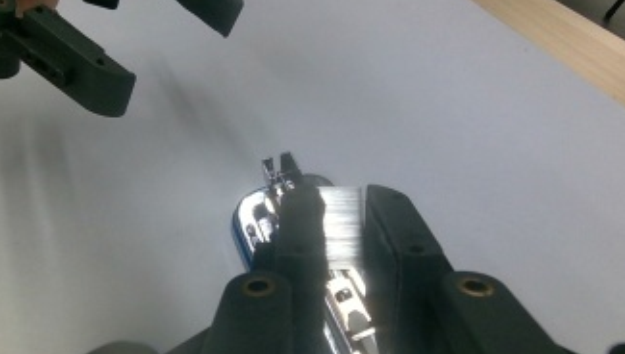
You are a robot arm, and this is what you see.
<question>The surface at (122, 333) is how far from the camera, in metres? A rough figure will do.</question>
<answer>Approx. 0.18 meters</answer>
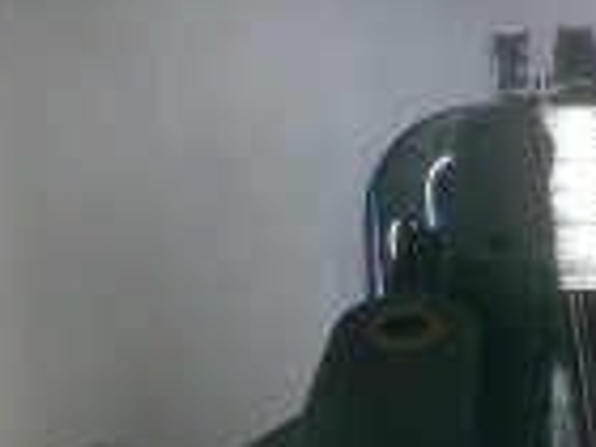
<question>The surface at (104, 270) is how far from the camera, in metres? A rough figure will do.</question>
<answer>Approx. 0.16 meters</answer>
